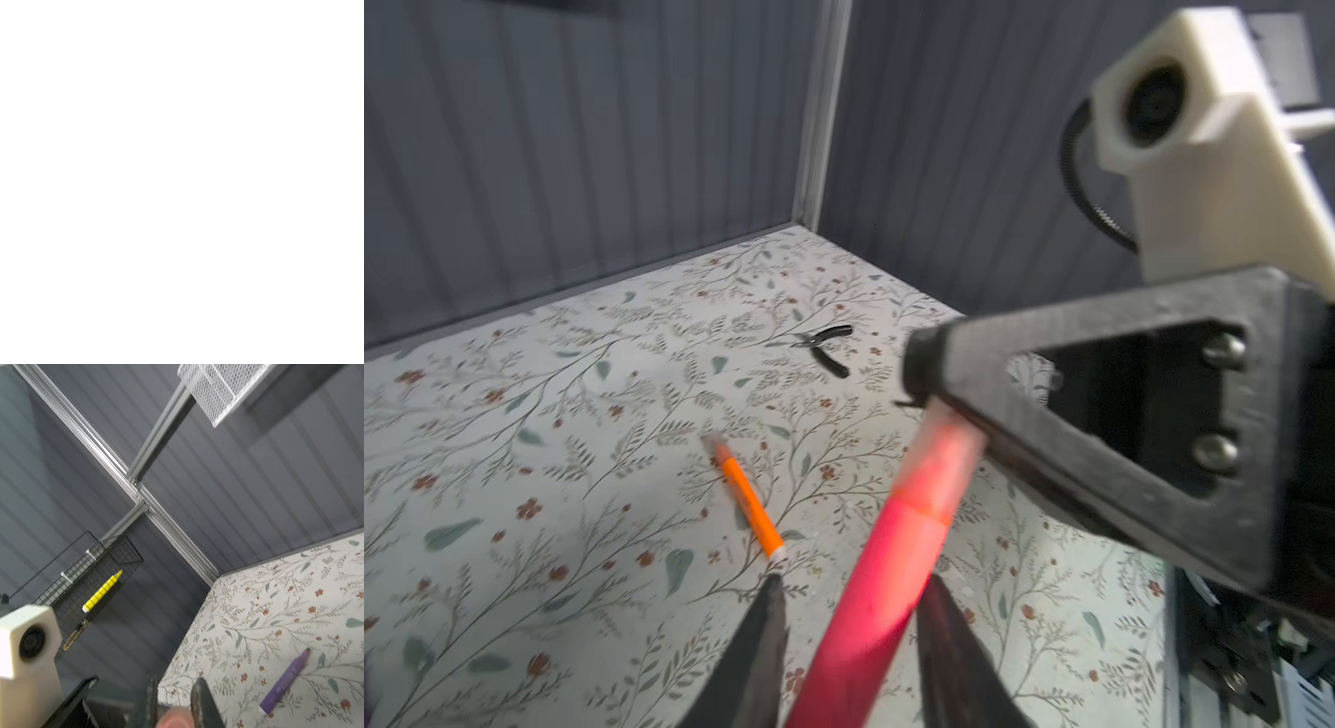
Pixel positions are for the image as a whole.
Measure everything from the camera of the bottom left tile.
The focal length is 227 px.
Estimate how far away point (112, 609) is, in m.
0.68
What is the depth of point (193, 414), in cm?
55.1
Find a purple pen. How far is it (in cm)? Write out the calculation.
Pixel: (284, 682)
Edge pixels: (262, 713), (310, 649)
Size in the image = √((310 − 262)² + (713 − 649)²) = 80 px
True size ≈ 12.1 cm
Depth = focal length × true size ÷ size in the image = 227 × 12.1 ÷ 80 = 34.3 cm
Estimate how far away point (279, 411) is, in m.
0.45
